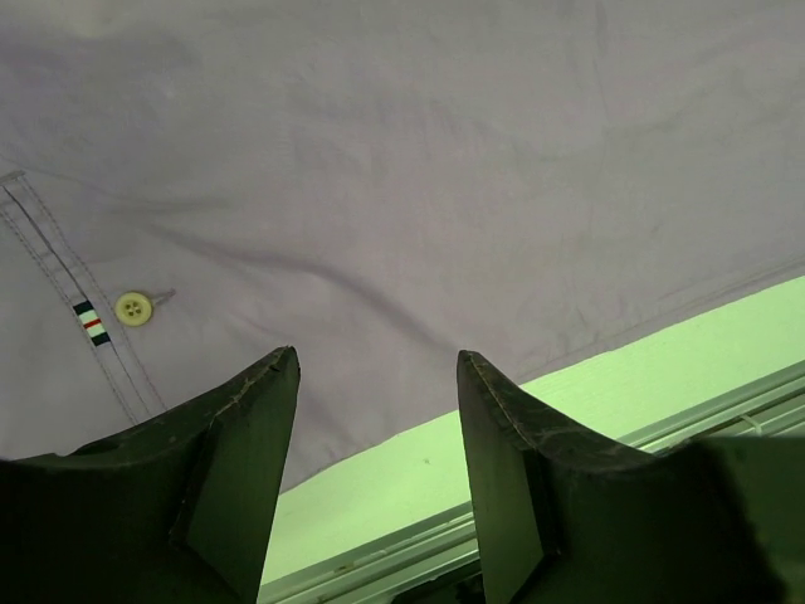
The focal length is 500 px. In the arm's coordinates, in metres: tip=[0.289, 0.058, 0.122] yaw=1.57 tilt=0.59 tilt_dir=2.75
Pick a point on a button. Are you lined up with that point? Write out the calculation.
Button: pixel (131, 307)
Going straight down, the gripper lands at: (334, 274)
Error right in the picture ≈ -0.093 m
Error up in the picture ≈ -0.010 m
Picture right, in the arm's axes = (cos(yaw), sin(yaw)) = (cos(1.57), sin(1.57)) = (0.001, 1.000)
Picture up, in the arm's axes = (-sin(yaw), cos(yaw)) = (-1.000, 0.001)
Move = error right × picture right + error up × picture up = -0.093 × (0.001, 1.000) + (-0.010) × (-1.000, 0.001) = (0.010, -0.093) m
New position = tip + move = (0.289, 0.058) + (0.010, -0.093) = (0.299, -0.035) m
Distance to move = √(0.010² + (-0.093)²) = 0.094 m
Lined up (within 0.02 m)? 0.094 ≥ 0.02, so no
